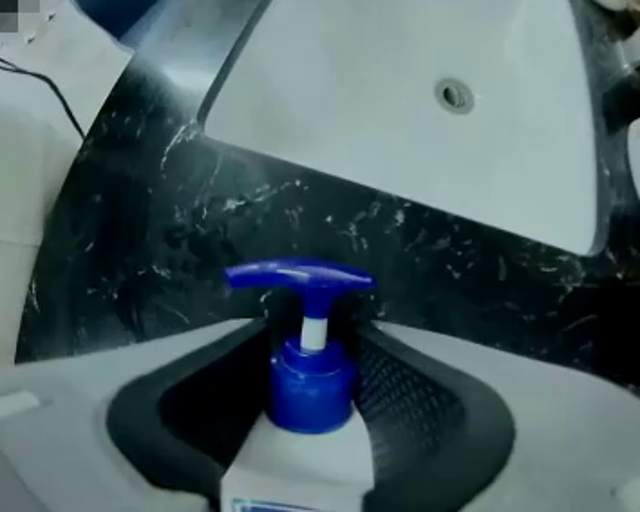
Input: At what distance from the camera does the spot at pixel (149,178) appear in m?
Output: ~0.149 meters.
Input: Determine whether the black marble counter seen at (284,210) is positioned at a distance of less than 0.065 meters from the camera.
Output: No.
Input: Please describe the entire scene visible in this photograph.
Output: A gripper with dark, padded jaws is positioned around a white bottle with a blue pump top. Beyond it is a dark counter with white, marble-like veining, into which a white basin with a round drain is set. A thin dark cable is visible against a pale surface at the upper left.
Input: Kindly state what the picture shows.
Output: The picture shows a white pump bottle with a blue top between the jaws of a gripper, in front of a white sink set in a dark, veined counter.
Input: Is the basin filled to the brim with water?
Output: No, the basin is not filled to the brim with water.
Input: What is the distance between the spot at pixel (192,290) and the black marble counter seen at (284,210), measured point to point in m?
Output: ~0.067 meters.
